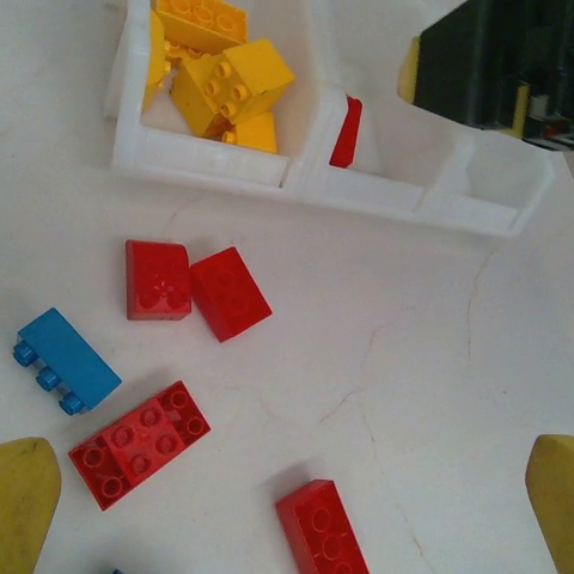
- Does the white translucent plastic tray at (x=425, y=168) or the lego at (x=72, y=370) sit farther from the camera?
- It would be the white translucent plastic tray.
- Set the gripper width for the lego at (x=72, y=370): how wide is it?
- Somewhere near 3 cm.
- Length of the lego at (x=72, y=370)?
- I'd put the lego at (x=72, y=370) at 5 cm.
